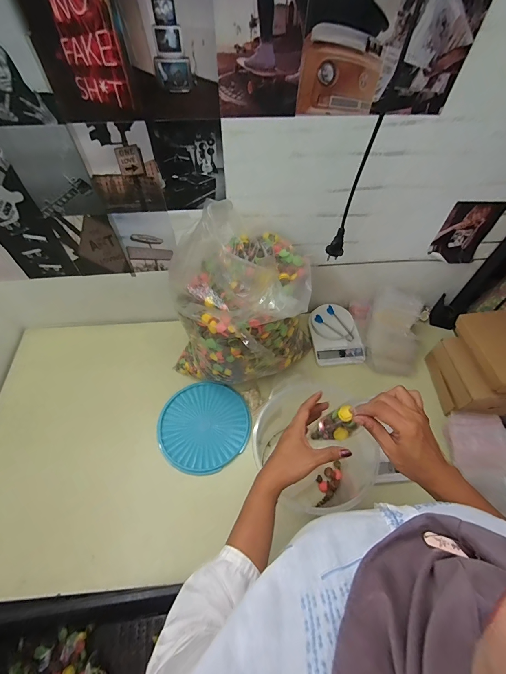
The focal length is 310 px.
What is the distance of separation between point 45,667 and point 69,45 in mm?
1148

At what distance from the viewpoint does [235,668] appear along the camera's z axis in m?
0.196

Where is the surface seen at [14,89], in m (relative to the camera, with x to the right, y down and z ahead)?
(-0.335, -0.347, 0.440)

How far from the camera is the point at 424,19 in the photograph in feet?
1.341

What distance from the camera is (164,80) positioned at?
44.6 centimetres

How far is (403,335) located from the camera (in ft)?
2.460

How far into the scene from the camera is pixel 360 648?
7.09 inches

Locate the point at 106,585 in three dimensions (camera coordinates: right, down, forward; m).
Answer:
(-0.277, 0.469, 0.592)

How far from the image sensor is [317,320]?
852mm

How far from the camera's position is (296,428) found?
473 mm

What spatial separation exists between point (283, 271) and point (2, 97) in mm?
491

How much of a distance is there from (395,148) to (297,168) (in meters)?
0.171

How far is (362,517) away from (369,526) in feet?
0.048

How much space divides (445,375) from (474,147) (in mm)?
471

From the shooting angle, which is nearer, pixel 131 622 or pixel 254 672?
pixel 254 672

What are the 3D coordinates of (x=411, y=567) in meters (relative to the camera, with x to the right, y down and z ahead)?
(0.123, 0.179, 0.243)

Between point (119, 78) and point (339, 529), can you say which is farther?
point (119, 78)

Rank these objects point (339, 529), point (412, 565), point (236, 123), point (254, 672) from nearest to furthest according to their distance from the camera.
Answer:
point (254, 672) < point (412, 565) < point (339, 529) < point (236, 123)

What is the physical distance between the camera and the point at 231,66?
439 millimetres

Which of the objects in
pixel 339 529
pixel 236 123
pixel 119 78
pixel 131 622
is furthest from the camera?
pixel 131 622

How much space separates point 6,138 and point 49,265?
273mm

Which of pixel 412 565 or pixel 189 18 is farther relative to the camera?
pixel 189 18

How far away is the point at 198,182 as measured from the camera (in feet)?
1.888
